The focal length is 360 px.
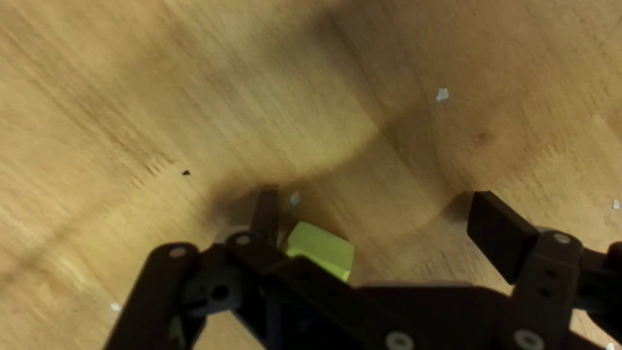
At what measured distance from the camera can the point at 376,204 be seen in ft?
0.536

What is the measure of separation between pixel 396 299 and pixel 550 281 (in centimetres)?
3.8

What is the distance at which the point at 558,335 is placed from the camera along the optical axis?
6.9 cm

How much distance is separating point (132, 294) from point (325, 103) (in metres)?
0.101

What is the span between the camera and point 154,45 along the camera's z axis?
0.146 m

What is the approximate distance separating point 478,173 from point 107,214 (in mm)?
171

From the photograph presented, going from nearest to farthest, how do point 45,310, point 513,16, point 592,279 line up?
point 592,279
point 513,16
point 45,310

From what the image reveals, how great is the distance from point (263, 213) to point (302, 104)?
1.97 inches

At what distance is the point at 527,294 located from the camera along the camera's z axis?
0.083 meters

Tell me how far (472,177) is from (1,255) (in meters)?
0.223

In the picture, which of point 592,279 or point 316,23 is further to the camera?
point 316,23

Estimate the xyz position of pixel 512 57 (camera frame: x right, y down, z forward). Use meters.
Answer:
(0.082, -0.049, 0.146)

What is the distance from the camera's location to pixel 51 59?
0.489 ft

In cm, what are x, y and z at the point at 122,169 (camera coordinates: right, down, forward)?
(-8.5, -0.3, 16.0)

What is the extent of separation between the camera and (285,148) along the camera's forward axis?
0.515ft

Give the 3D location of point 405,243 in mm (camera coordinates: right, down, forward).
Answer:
(44, 32, 169)

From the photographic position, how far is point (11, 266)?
172mm

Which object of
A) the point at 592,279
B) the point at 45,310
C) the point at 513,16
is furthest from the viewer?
the point at 45,310

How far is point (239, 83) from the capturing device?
150 mm

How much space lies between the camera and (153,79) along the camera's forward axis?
15.0cm

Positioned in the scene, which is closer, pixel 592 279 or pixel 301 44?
pixel 592 279

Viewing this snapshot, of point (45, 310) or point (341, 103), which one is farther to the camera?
point (45, 310)

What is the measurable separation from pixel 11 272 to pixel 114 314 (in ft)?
0.170
